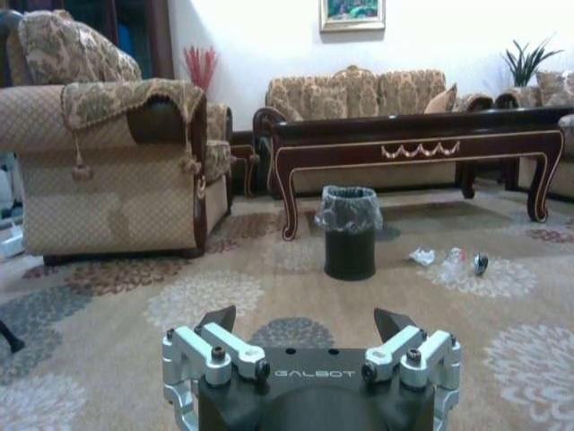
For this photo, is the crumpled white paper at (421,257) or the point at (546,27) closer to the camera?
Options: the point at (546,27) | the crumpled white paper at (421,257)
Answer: the crumpled white paper at (421,257)
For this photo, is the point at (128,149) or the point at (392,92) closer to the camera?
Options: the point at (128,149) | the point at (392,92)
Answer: the point at (128,149)
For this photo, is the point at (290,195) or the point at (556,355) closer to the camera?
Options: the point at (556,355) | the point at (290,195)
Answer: the point at (556,355)
